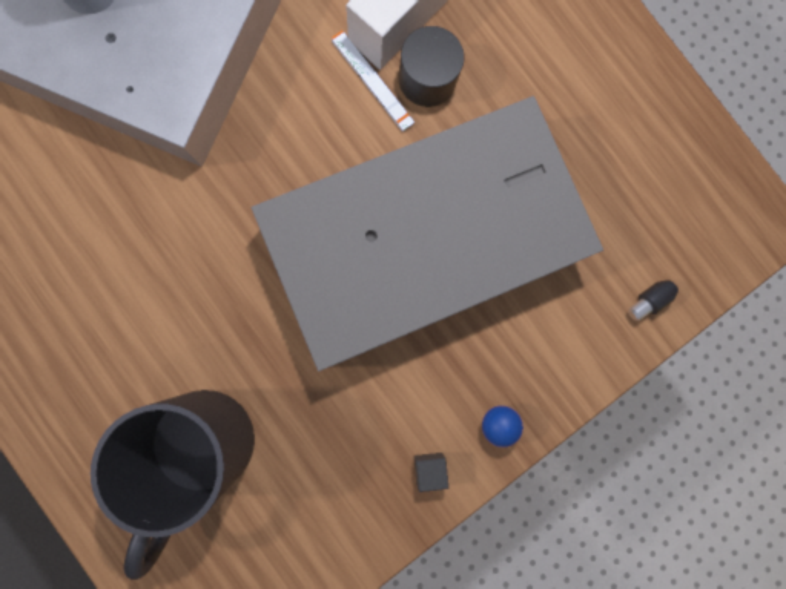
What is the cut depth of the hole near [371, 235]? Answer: 0.6 cm
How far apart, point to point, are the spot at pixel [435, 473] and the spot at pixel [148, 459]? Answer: 18.5 cm
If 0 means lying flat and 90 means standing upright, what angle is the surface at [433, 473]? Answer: 0 degrees
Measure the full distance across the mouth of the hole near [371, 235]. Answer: 0.8 cm
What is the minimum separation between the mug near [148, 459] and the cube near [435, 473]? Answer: 10.9 cm
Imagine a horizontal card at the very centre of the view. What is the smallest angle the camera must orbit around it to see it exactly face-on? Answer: 6 degrees
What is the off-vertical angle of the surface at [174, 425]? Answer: 90 degrees
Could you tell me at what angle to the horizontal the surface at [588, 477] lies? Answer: 0 degrees
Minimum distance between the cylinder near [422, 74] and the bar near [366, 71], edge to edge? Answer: 0.8 cm
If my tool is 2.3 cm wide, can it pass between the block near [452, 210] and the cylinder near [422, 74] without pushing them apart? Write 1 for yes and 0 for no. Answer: 1
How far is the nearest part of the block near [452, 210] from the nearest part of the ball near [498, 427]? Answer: 6.9 cm
